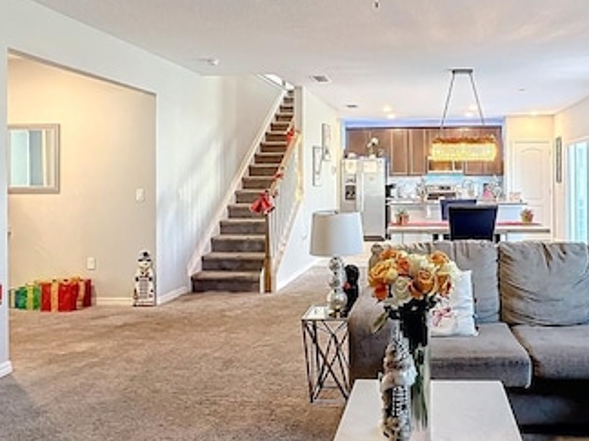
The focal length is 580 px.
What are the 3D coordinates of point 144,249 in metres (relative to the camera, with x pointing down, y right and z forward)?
(0.28, -1.51, 6.45)

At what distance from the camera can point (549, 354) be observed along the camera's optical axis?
110 inches

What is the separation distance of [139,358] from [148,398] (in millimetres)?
878

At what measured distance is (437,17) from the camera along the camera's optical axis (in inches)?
164

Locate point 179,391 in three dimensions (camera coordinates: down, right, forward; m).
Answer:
(1.06, -0.69, 3.90)

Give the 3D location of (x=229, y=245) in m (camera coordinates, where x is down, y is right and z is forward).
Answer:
(0.31, -0.76, 7.65)

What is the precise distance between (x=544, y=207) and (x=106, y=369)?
902 centimetres

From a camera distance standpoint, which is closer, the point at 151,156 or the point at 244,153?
the point at 151,156

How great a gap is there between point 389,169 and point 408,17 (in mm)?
7934

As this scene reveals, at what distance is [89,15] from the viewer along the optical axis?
4.64 m

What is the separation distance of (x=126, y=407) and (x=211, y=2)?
2.69 meters

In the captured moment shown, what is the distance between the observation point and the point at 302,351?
455cm

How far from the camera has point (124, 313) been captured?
20.3 ft

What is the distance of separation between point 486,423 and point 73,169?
5.59 metres

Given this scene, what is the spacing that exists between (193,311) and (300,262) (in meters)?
2.39

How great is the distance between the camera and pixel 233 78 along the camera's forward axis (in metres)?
8.62

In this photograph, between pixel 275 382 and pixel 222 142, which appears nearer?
pixel 275 382

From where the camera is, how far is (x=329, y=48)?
17.6 feet

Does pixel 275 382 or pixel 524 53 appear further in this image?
pixel 524 53

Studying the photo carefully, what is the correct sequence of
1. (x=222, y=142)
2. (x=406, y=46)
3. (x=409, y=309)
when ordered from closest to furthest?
1. (x=409, y=309)
2. (x=406, y=46)
3. (x=222, y=142)

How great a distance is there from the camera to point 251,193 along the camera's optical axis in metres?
8.54

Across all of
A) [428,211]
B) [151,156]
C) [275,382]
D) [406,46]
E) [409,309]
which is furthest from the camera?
[428,211]

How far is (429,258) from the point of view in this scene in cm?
186
